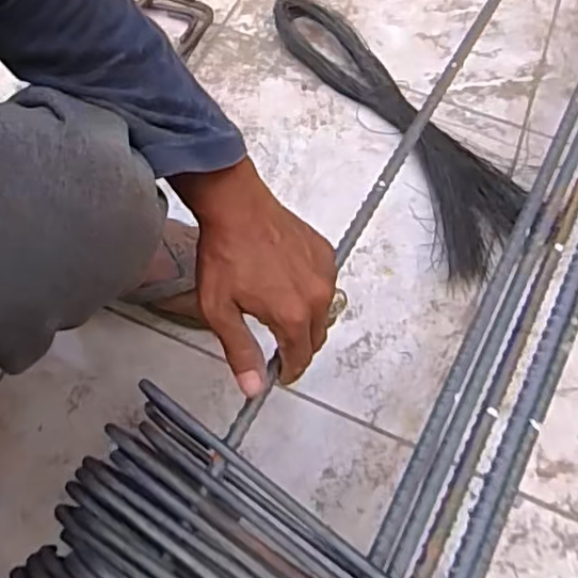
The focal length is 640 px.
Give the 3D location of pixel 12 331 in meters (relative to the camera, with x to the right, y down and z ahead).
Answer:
(-0.105, 0.015, 0.239)

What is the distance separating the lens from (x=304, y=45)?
2.565ft

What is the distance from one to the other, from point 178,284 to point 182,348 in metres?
0.07

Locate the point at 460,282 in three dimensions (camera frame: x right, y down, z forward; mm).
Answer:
(174, -13, 681)

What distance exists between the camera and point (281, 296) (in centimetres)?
38.7

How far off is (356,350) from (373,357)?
0.02 m

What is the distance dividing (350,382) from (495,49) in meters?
0.49

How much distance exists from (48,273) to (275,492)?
0.24 m

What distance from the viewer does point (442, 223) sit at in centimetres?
69.8

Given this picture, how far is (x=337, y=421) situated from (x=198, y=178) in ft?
1.09

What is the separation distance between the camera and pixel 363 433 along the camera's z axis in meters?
0.63

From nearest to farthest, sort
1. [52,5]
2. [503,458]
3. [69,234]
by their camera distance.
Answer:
[69,234] → [52,5] → [503,458]

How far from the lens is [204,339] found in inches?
25.38

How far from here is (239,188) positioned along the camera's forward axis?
0.38 meters

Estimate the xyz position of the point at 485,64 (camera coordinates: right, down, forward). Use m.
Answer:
(0.251, -0.293, 0.803)

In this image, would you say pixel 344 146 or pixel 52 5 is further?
pixel 344 146

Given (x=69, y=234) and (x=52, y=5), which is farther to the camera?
(x=52, y=5)

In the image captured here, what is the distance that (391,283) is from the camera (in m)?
0.68

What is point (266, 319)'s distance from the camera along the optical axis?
0.39 metres

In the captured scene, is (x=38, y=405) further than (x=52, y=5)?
Yes

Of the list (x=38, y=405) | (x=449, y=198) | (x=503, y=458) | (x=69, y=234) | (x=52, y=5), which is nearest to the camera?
(x=69, y=234)

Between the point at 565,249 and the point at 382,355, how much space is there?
218mm

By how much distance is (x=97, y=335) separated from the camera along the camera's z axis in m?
0.63
